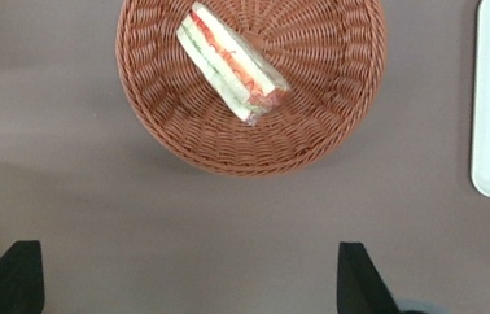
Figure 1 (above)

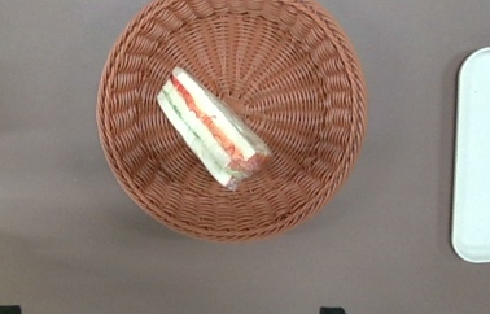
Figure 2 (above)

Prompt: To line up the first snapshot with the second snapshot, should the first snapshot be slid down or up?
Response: Down

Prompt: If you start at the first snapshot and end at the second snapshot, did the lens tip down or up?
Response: Up

